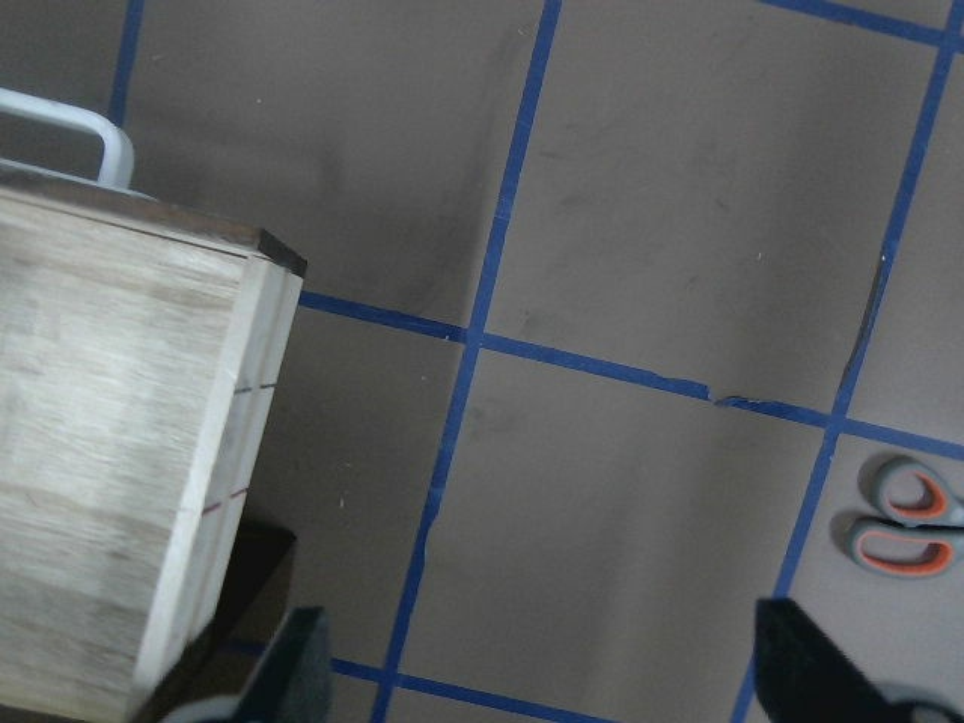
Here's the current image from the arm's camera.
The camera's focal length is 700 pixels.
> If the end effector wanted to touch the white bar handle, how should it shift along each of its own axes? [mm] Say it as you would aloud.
Two hundred eleven millimetres to the left / one hundred fifty-four millimetres up / one hundred fifty-four millimetres forward.
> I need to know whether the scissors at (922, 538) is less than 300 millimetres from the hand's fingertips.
No.
